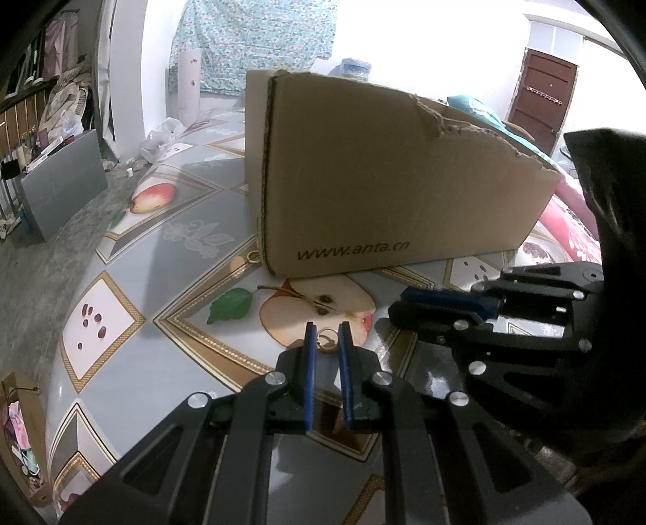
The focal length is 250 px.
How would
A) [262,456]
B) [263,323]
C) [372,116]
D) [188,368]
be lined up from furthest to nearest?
[263,323] > [188,368] > [372,116] > [262,456]

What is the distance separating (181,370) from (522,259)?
1.099ft

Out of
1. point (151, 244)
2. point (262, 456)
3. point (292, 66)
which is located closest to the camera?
point (262, 456)

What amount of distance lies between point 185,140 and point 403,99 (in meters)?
0.365

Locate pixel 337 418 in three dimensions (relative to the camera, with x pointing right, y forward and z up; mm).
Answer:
(7, 101, -68)

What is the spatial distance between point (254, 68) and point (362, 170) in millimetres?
2183

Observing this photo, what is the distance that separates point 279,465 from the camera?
8.2 centimetres

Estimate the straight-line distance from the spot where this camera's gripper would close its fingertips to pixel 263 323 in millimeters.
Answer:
33

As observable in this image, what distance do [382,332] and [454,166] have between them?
107 millimetres

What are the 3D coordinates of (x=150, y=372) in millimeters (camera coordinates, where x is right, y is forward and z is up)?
(-89, 97, -52)

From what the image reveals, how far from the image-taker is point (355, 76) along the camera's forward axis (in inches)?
59.64

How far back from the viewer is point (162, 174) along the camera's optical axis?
0.229 metres

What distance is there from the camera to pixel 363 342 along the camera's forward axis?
0.132 meters

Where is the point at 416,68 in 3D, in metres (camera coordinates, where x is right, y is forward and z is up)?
(0.840, 1.574, 1.842)

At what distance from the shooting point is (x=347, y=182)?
101 mm

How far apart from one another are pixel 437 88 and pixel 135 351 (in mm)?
2712

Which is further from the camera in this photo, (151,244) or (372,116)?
(151,244)

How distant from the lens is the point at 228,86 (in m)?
1.516

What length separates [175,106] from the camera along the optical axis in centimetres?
138.9

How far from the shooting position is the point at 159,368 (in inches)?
3.91

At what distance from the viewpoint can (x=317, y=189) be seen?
0.099m

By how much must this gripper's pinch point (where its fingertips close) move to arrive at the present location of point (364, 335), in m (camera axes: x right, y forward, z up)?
(0.023, 0.005, -0.001)

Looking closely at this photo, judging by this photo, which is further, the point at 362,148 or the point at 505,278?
the point at 505,278

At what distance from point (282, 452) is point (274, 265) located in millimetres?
98

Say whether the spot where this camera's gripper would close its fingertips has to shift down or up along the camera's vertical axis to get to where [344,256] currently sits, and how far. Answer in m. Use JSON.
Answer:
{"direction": "up", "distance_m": 0.044}

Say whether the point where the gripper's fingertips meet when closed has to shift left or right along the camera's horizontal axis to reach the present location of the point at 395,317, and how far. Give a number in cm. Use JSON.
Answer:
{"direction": "right", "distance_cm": 4.1}

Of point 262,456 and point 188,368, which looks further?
point 188,368
